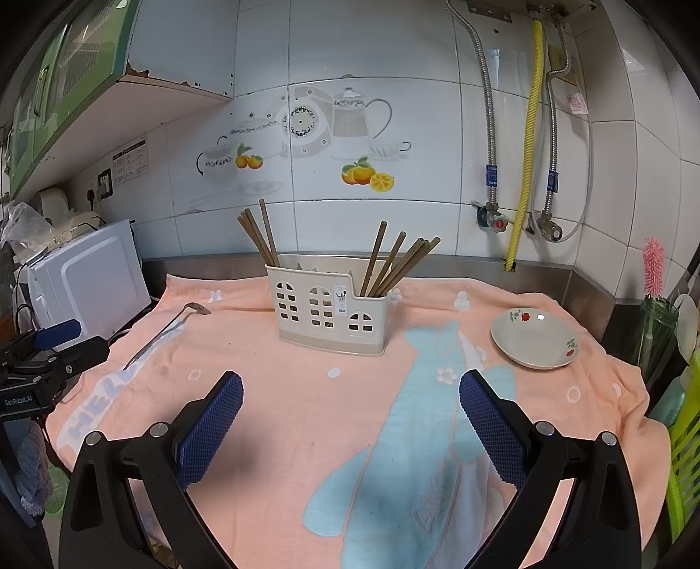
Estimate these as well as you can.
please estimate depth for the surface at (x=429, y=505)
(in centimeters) approximately 20.8 cm
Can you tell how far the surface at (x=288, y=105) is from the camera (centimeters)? approximately 41.9 cm
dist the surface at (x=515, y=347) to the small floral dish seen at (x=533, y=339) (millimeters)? approximately 56 mm
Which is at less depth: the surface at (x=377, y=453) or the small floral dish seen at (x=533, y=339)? the surface at (x=377, y=453)
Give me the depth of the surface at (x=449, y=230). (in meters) approximately 0.502 m
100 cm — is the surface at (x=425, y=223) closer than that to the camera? yes
